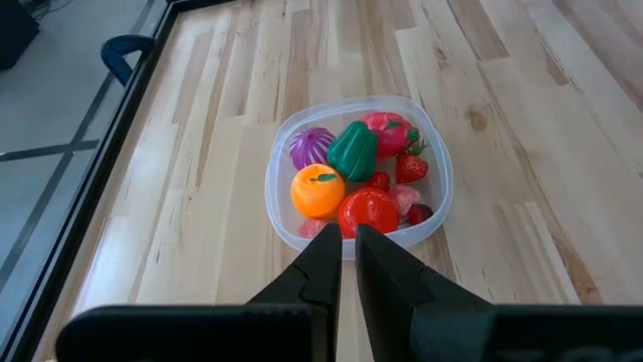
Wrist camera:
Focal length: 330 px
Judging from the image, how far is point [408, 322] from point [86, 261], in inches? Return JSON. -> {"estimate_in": 16}
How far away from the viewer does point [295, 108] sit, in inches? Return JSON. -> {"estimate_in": 17}
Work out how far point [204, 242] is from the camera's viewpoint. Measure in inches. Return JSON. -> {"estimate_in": 14}
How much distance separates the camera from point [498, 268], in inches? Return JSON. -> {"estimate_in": 11}
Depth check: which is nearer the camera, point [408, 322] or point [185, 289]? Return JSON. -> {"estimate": "point [408, 322]"}
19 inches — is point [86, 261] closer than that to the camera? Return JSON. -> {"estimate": true}
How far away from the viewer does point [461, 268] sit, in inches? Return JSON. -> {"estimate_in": 11}
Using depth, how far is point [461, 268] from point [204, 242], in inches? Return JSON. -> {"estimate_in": 10}
